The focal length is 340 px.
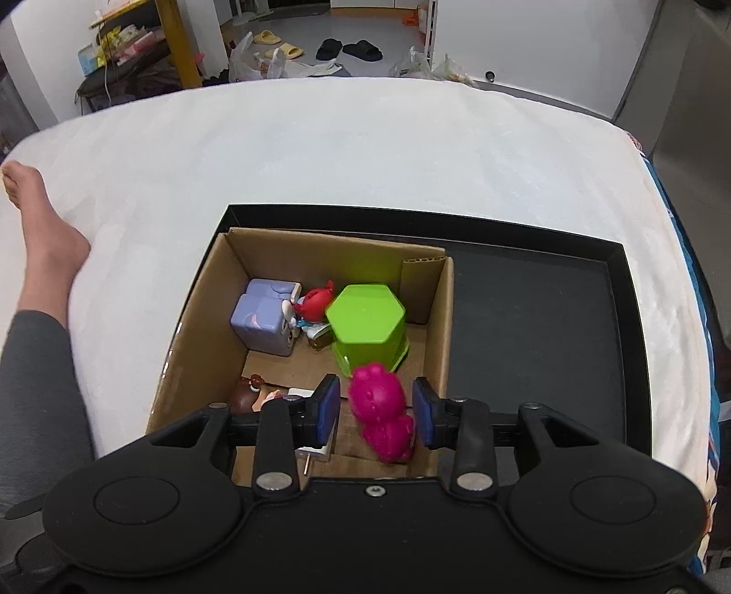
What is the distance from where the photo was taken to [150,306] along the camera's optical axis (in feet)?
0.961

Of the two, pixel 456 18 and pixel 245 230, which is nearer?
pixel 245 230

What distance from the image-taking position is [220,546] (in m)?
0.039

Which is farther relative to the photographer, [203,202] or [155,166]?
[155,166]

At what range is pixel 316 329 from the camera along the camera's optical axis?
240mm

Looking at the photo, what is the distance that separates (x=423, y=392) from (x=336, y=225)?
0.752ft

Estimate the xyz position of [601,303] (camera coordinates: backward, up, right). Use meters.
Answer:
(-0.284, 0.002, 0.220)

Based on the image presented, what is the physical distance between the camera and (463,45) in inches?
41.27

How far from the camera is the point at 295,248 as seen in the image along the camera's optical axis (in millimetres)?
216

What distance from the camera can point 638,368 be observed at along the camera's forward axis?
23.4 cm

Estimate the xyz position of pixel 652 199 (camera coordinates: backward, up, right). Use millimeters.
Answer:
(-354, 150, 394)

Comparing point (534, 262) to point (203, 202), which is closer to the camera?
point (534, 262)

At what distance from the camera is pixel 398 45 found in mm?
1475

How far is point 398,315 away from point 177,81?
5.040 ft

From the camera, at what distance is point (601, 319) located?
0.909 ft

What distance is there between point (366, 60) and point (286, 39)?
0.711 m

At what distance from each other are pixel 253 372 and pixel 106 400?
0.175m
